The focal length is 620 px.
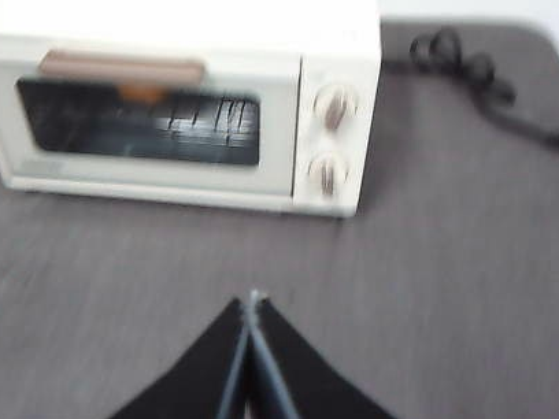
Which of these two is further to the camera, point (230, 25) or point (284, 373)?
point (230, 25)

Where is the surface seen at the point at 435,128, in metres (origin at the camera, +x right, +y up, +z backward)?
(0.193, 0.101, -0.772)

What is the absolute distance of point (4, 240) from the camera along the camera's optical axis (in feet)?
1.993

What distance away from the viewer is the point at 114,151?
1.973 ft

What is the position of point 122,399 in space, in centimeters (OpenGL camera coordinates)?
(-12.6, -15.3, -49.8)

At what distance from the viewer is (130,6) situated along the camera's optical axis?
53.9cm

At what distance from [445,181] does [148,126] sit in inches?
13.20

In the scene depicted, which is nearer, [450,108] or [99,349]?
[99,349]

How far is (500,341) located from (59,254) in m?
0.418

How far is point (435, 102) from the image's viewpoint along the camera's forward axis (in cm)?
81.0

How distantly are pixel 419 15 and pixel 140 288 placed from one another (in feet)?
2.090

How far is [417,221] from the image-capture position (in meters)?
0.657

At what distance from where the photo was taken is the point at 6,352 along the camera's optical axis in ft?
1.706

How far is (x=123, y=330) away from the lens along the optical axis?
54.3 cm

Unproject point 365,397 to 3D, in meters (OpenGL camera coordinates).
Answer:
(0.012, -0.027, -0.089)

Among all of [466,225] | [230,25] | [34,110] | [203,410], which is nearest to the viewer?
[203,410]

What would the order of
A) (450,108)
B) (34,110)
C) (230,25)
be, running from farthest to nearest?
1. (450,108)
2. (34,110)
3. (230,25)

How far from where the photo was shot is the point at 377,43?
50.7 centimetres

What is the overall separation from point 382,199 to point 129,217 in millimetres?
273

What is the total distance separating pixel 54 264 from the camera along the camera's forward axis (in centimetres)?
58.9

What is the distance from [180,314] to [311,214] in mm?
182

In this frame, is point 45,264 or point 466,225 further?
point 466,225

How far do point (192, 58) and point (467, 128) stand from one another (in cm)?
40.8
